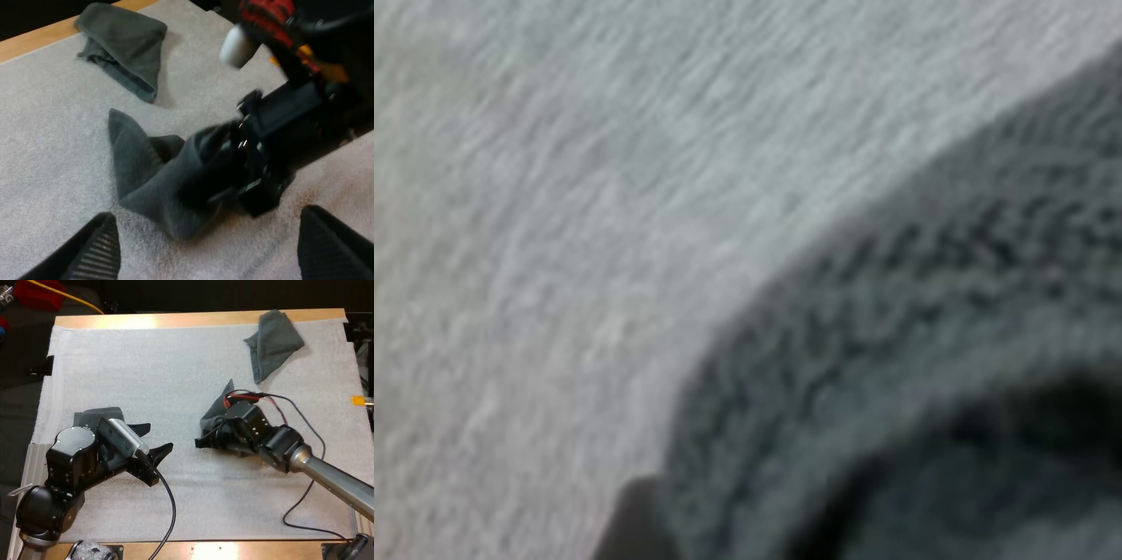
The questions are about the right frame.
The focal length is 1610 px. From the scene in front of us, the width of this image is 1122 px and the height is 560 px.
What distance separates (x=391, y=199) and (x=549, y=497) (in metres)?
0.07

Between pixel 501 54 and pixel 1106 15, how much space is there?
0.393ft

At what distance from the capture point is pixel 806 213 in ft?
0.94

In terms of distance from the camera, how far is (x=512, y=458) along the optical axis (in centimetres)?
30.5

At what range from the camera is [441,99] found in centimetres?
32.3

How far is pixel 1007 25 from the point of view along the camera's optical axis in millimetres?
276

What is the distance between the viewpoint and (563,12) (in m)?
0.31

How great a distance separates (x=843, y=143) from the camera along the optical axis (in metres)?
0.28

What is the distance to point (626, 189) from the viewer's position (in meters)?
0.30

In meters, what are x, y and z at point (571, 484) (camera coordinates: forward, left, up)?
(0.299, 0.033, -0.038)

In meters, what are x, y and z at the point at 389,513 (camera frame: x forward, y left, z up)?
(0.315, 0.070, -0.046)

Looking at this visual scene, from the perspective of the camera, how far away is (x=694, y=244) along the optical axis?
0.967 ft

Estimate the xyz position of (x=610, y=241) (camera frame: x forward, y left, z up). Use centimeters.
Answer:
(30.2, 2.6, 0.7)

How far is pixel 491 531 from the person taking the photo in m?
0.30

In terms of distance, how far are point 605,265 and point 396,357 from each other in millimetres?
50
